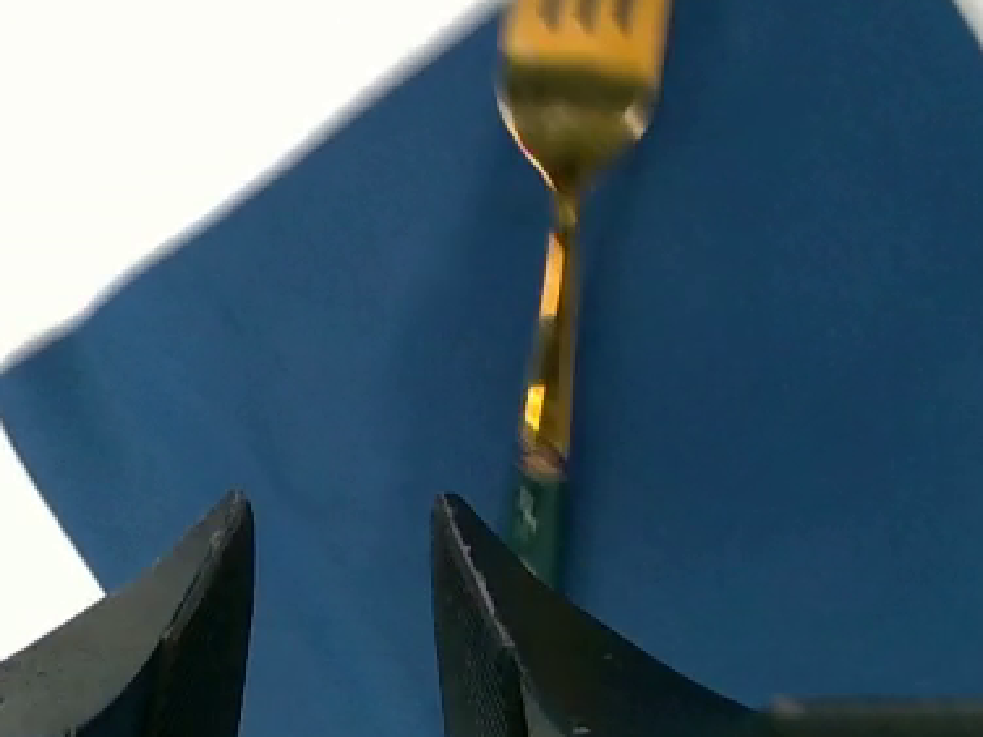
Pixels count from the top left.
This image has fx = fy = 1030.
is the navy napkin at (882,414) left of your jaws?
A: Yes
B: No
=> B
Which way along the image's horizontal axis does the navy napkin at (882,414) need to go to meet the gold fork at (586,22)? Select left or right.
A: left
B: right
=> A
Where is the gold fork at (586,22) vertically in the frame compared to the navy napkin at (882,414), up or down?
A: down
B: up
=> B
